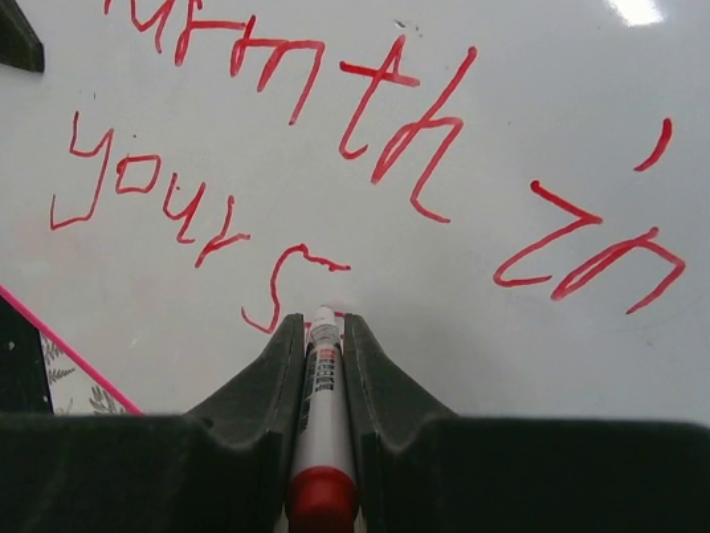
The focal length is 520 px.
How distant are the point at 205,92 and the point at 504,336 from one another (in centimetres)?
14.1

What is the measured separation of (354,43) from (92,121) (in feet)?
0.425

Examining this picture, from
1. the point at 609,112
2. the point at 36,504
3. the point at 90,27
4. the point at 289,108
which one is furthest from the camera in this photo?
the point at 90,27

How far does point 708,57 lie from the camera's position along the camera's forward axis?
13.2 centimetres

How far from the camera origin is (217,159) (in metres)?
0.202

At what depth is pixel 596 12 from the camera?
0.455ft

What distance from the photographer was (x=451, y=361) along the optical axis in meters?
0.182

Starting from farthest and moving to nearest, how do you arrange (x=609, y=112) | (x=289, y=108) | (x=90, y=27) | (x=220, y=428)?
(x=90, y=27), (x=289, y=108), (x=609, y=112), (x=220, y=428)

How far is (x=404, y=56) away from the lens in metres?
0.163

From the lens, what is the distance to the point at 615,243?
152 millimetres

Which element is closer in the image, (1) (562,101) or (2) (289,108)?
(1) (562,101)

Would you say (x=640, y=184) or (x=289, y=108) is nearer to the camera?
(x=640, y=184)

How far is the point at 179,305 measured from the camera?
23.0cm

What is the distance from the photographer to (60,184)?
0.244m

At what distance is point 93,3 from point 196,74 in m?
0.059

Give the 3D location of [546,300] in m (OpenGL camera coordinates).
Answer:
(0.059, -0.010, -0.164)

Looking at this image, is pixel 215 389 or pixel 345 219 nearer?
pixel 345 219

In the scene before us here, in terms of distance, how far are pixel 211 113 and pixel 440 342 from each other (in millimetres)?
121

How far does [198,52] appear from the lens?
0.632 ft

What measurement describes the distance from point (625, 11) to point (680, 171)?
44 millimetres

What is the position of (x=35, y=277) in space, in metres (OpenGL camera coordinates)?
(-0.173, -0.006, -0.272)

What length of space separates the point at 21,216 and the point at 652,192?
281 millimetres

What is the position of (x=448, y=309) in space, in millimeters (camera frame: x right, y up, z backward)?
(31, -14, -178)
